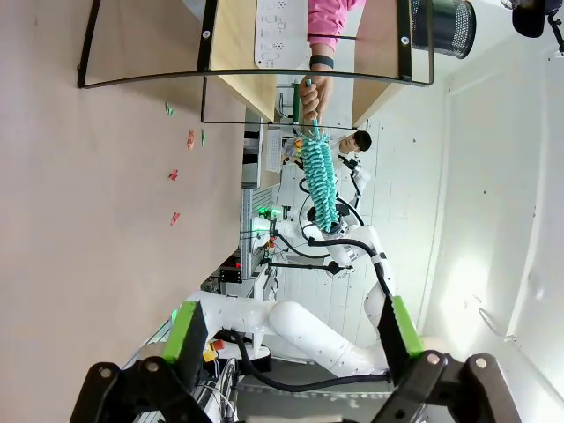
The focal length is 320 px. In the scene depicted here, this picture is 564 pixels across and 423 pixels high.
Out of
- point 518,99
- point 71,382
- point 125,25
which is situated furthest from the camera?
point 518,99

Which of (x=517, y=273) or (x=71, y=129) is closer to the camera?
(x=71, y=129)

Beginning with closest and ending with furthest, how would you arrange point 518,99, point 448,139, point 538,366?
1. point 538,366
2. point 518,99
3. point 448,139

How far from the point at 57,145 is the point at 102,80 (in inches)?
4.32

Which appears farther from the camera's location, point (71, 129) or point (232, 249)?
point (232, 249)

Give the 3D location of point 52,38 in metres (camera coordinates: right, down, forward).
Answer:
(-0.230, -0.178, 0.221)

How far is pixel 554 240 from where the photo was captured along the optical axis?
1.511 meters

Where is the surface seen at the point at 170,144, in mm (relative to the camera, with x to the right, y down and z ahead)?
(-202, -130, 540)

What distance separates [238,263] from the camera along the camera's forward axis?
2.455 meters

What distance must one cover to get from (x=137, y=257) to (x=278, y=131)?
1922 millimetres

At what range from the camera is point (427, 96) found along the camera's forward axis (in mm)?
3419

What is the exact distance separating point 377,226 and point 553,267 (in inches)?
95.20

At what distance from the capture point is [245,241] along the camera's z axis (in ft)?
6.837

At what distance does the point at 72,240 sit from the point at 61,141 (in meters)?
0.111

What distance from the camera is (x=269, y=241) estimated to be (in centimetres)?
229.5

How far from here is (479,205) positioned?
2.636m

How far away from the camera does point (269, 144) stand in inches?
81.26

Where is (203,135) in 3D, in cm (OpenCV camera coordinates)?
(-17.9, -18.2, 68.7)

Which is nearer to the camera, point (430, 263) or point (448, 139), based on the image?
point (448, 139)

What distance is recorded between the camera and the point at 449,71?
3083 mm

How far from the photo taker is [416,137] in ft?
11.688

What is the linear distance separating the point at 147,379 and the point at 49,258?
0.269 meters

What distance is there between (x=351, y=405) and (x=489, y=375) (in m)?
3.905
